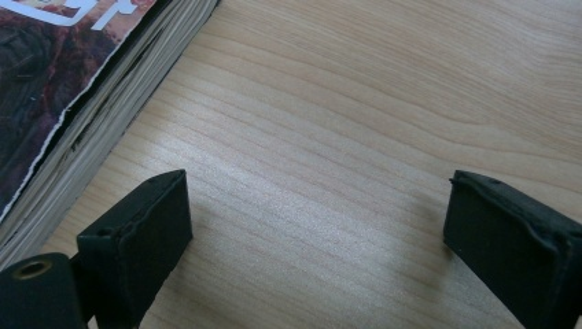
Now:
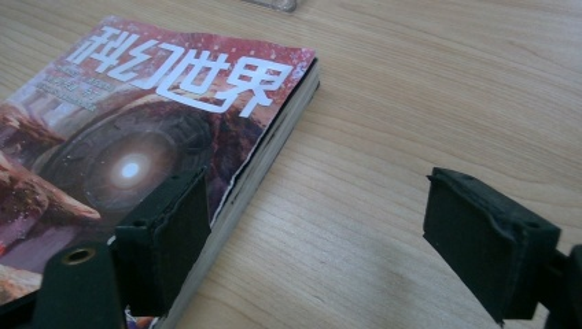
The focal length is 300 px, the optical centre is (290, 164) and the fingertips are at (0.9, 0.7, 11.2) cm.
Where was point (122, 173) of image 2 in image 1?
out of view
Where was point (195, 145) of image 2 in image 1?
[27, 71]
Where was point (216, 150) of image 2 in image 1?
[52, 75]
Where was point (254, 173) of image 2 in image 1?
[113, 109]
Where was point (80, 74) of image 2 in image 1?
out of view
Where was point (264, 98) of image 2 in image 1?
[127, 4]
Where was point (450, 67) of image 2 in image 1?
out of view
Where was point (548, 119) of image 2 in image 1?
[490, 50]
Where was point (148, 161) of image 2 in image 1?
out of view
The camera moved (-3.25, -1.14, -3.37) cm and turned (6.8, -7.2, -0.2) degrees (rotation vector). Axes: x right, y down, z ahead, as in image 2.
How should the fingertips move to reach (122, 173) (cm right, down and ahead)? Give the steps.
In image 1: out of view, so can't triangulate
Depth ~ 15.8 cm
Right of the camera = (x - centre x) * depth / focal length = (122 - 290) * 15.8 / 300 = -8.8 cm
Down from the camera = (y - centre y) * depth / focal length = (173 - 164) * 15.8 / 300 = 0.5 cm
From the fingertips = (right, down, depth) - fingertips = (-8.8, 0.5, 15.8) - (0.9, 0.7, 11.2) = (-9.7, -0.2, 4.6) cm
Is that point where the fingertips would close? no
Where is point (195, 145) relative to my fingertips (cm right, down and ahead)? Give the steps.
In image 1: (27, 71)
Lens distortion: small
Without the rotation = (27, 71) rotated by (-6.8, 7.2, 0.2) degrees = (93, 115)
Parallax in x = 93 - 195 = -102 px
Pixels from centre = 93 - 290 = -197 px
Depth = (focal length * move right - pixels from centre * move ahead) / parallax = (300 * (-3.25) - (-197) * (-3.37)) / (-102) = (-975 - 663.89) / (-102) = -1638.89 / (-102) = 16.1 cm
Right of the camera = (x - centre x) * depth / focal length = (195 - 290) * 16.1 / 300 = -5.1 cm
Down from the camera = (y - centre y) * depth / focal length = (145 - 164) * 16.1 / 300 = -1.0 cm
From the fingertips = (right, down, depth) - fingertips = (-5.1, -1.0, 16.1) - (0.9, 0.7, 11.2) = (-6.0, -1.7, 4.9) cm
Is that point where the fingertips would close? no
